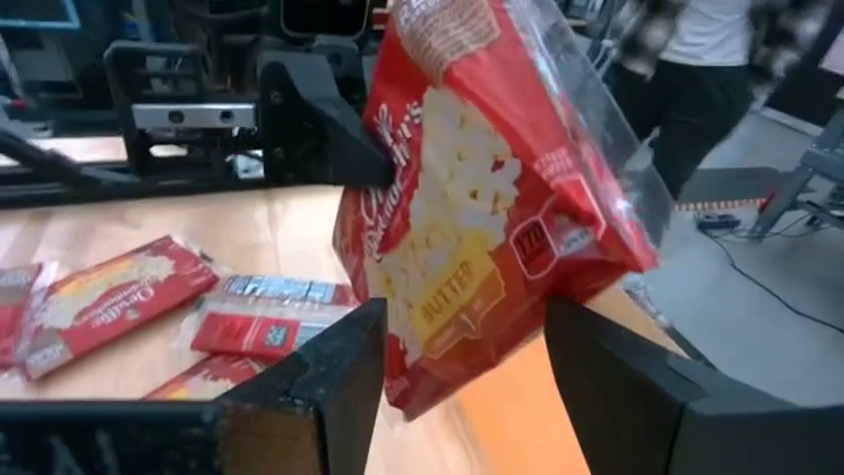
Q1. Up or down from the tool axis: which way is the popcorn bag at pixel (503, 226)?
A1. up

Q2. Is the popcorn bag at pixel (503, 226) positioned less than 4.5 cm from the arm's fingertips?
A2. yes

